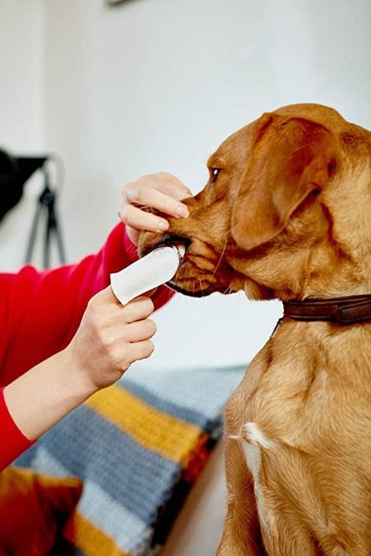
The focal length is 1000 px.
Guess how far the black tripod is from the lens. I need it in m. -> 3.88
Guess how far pixel (x=298, y=17) is from the lens. I need it in m. -> 2.63
Guess how far pixel (x=72, y=160) is from the lens. I need it in m. -> 3.86
Guess how far pixel (x=81, y=376) is from the lens. I need it in m. -> 1.98
Guess how far pixel (x=95, y=202) is from the lens. I need it in m. -> 3.69
Measure how far the black tripod near (x=49, y=223) and pixel (x=95, y=202) are from each other. I need it in m. -> 0.28
What distance separates pixel (x=72, y=160) from pixel (x=298, y=17)? I need it in m. -> 1.45
